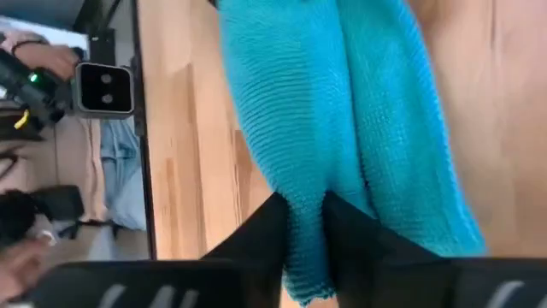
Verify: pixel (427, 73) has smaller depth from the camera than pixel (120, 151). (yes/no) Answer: Yes
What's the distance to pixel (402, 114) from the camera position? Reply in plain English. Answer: It's 9.8 cm away.
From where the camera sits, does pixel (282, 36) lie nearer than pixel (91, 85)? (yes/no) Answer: Yes
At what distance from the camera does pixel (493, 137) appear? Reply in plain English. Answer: Approximately 8.5 cm.
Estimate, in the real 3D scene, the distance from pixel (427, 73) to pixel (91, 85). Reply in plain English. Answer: Around 26.4 cm, point to point.
